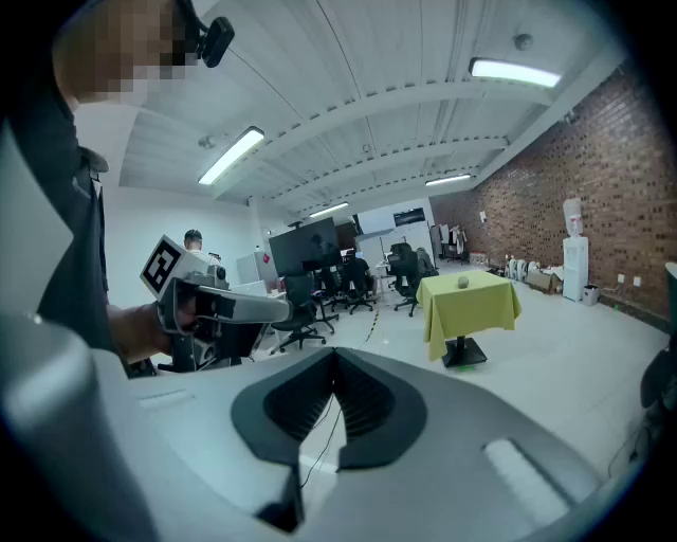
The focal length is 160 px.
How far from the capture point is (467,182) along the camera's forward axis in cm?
375.7

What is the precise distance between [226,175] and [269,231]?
1568mm

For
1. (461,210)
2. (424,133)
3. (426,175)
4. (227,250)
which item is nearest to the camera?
(424,133)

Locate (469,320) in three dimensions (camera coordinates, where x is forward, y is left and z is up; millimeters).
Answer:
(937, -947, -377)

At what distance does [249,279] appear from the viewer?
2.66 metres

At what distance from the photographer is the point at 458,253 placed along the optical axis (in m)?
5.28

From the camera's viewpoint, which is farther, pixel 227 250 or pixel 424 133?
pixel 227 250

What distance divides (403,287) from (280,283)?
1929 mm

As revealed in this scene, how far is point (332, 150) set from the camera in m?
2.37

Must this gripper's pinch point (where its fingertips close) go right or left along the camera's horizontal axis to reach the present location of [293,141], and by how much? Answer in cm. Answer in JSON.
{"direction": "left", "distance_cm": 58.3}

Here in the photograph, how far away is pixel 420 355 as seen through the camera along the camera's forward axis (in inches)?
56.68

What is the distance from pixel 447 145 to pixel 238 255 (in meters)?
4.66

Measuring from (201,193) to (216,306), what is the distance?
347.9cm

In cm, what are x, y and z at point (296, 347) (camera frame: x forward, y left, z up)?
(214.1, 60.2, -115.6)

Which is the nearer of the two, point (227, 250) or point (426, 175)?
point (227, 250)

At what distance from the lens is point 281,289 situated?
2.47 metres

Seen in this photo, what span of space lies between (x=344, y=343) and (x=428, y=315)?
1301 mm

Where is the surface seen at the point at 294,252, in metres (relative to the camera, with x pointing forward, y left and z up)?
(2.511, 0.702, 0.252)

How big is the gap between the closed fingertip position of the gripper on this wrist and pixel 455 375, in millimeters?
1611

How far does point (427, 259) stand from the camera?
2.62 metres

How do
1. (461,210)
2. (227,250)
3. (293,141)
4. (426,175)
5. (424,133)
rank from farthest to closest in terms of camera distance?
1. (461,210)
2. (426,175)
3. (227,250)
4. (424,133)
5. (293,141)

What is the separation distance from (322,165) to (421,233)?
13.765ft

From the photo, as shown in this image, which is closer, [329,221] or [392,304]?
[329,221]

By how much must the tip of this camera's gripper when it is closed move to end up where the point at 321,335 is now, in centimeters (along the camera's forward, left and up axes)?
(226.1, 26.0, -98.8)

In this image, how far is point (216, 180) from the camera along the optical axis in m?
2.23

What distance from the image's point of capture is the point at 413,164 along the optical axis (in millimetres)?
3164

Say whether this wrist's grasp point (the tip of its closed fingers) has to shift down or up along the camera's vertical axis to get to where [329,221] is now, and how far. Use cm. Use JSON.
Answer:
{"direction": "up", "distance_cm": 71.9}
